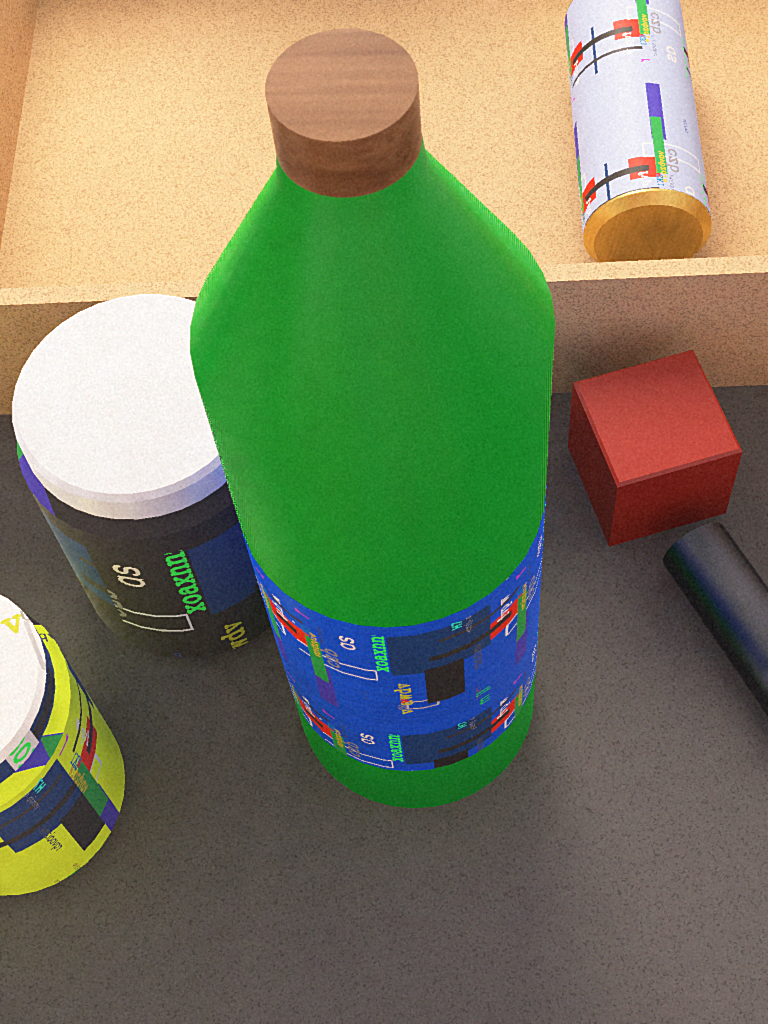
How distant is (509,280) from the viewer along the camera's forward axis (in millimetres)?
338

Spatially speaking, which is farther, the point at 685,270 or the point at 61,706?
the point at 685,270

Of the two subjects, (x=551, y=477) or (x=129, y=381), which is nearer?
(x=129, y=381)

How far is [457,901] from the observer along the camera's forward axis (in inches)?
20.59

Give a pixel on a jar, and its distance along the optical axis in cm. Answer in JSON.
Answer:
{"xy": [137, 478], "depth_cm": 47.3}

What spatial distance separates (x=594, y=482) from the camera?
0.580 m

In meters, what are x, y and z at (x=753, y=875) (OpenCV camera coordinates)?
(0.128, 0.126, 0.521)

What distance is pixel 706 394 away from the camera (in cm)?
56.1

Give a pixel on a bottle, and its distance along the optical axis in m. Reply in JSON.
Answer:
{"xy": [383, 429], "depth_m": 0.331}

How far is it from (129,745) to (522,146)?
1.070ft

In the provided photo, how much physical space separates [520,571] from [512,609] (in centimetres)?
1.9

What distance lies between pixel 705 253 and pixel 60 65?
1.071 ft

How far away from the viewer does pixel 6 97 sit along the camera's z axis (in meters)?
0.695

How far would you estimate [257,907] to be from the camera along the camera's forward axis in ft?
1.728

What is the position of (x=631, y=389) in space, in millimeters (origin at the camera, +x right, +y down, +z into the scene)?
(93, -46, 564)

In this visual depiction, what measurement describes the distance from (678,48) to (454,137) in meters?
0.108

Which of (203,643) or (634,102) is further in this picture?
(634,102)

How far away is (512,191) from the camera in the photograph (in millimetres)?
674

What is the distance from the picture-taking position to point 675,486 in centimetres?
55.8
